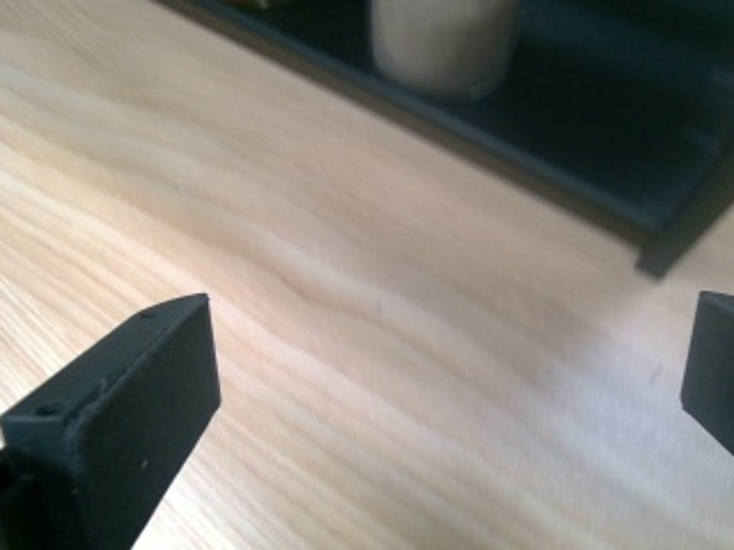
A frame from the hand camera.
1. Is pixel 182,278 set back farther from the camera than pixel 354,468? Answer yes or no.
yes
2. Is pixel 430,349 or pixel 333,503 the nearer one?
The closer one is pixel 333,503.
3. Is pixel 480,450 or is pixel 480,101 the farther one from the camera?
pixel 480,101
